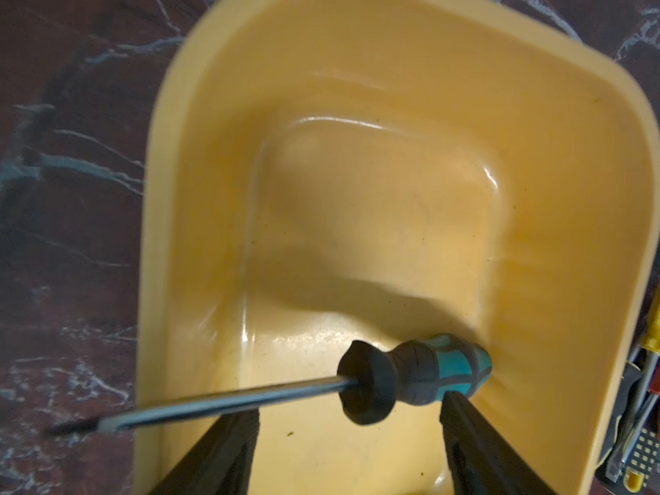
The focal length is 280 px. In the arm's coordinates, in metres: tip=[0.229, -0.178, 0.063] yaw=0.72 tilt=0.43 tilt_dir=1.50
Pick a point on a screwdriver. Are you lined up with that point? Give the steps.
Screwdriver: pixel (439, 365)
Where the gripper would land: (349, 402)
Gap right in the picture ~ 0.046 m
Gap up in the picture ~ -0.003 m
Picture right, in the arm's axes = (cos(yaw), sin(yaw)) = (cos(0.72), sin(0.72)) = (0.752, 0.659)
Picture up, in the arm's axes = (-sin(yaw), cos(yaw)) = (-0.659, 0.752)
Move = gap right * picture right + gap up * picture up = 0.046 * (0.752, 0.659) + (-0.003) * (-0.659, 0.752) = (0.037, 0.028) m
New position = tip + move = (0.229, -0.178) + (0.037, 0.028) = (0.266, -0.150) m
Distance to move = sqrt(0.037**2 + 0.028**2) = 0.046 m
Lined up (within 0.02 m)? 0.046 >= 0.02, so no
